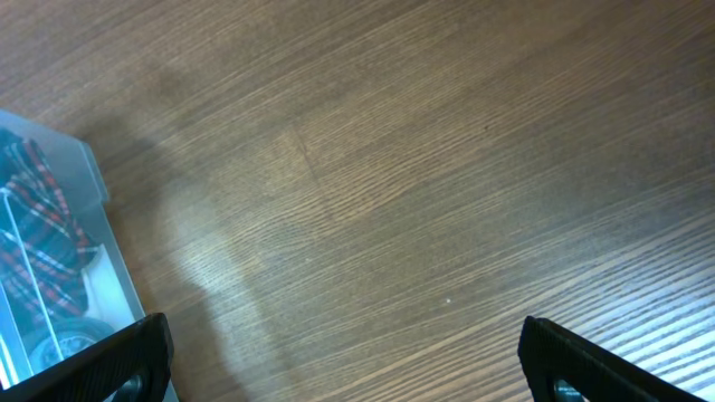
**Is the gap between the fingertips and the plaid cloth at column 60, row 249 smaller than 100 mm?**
No.

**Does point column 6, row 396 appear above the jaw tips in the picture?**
No.

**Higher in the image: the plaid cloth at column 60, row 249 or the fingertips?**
The plaid cloth at column 60, row 249.

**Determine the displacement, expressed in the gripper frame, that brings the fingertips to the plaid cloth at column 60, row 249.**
Left by 229 mm, down by 80 mm and forward by 164 mm.

